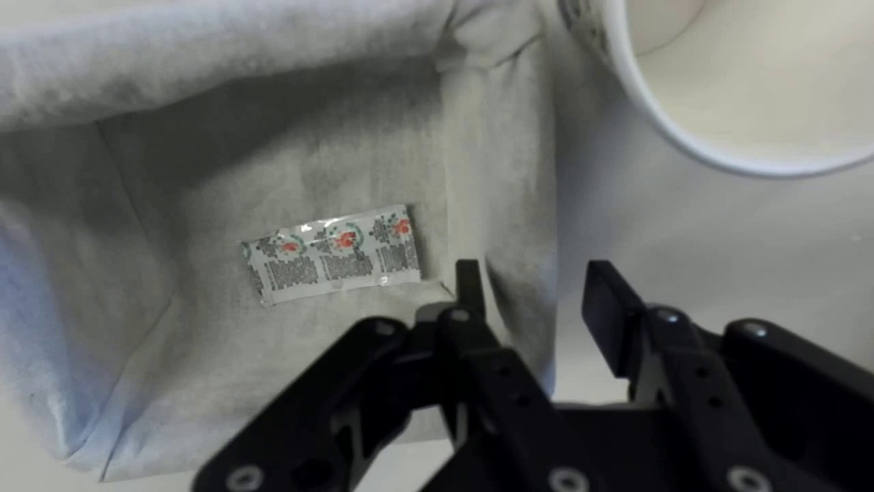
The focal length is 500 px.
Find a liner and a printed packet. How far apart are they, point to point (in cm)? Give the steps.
Liner: at (517, 158), depth ≈ 13.2 cm
Printed packet: at (334, 256), depth ≈ 21.8 cm
Gap in the image plane ≈ 7.2 cm
Depth gap = 21.8 − 13.2 = 8.6 cm
Total distance = √(gap in the image plane² + depth gap²) = √(7.2² + 8.6²) = 11.2 cm
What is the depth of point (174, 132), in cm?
19.6
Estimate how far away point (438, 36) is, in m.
0.122
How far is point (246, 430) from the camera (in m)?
0.087
